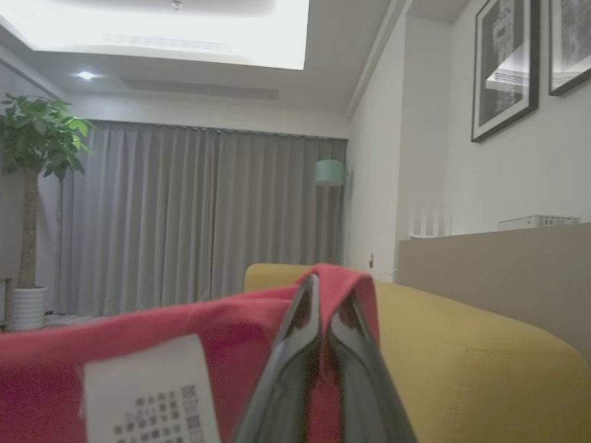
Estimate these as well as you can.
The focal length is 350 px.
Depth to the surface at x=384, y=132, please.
About 2.30 m from the camera.

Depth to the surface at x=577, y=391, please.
About 0.52 m from the camera.

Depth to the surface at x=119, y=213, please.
About 3.83 m from the camera.

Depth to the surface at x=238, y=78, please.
About 3.44 m from the camera.

